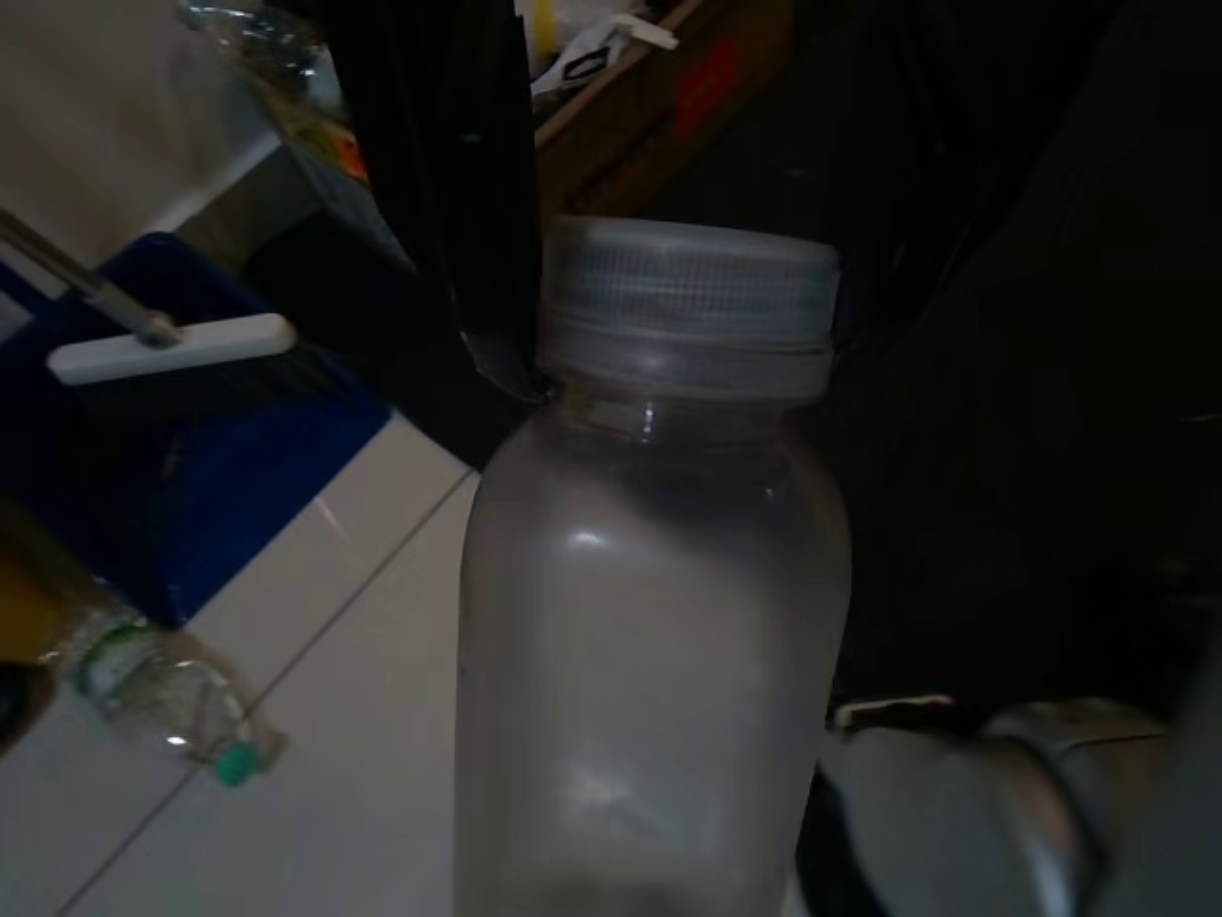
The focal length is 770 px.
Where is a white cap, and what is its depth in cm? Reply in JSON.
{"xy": [676, 310], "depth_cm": 8.0}
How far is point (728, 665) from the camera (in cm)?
10.4
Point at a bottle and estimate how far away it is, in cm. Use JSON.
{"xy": [655, 554], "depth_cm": 9.4}
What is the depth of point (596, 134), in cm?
53.9
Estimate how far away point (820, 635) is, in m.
0.11
